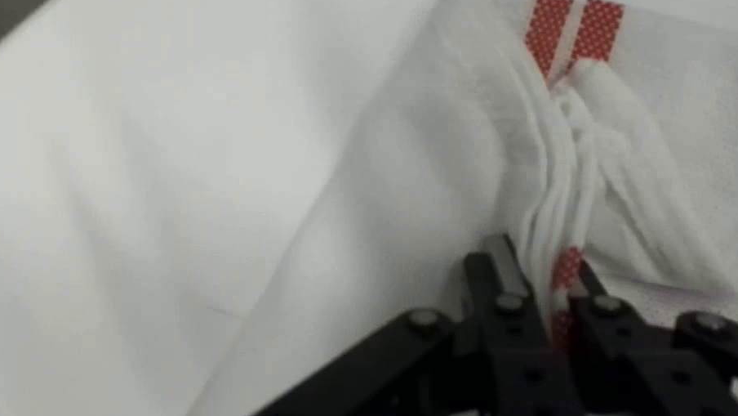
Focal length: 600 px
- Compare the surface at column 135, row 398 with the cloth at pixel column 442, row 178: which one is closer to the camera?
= cloth at pixel column 442, row 178
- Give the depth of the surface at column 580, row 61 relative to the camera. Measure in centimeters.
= 16.2
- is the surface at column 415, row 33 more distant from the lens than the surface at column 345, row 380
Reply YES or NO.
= YES
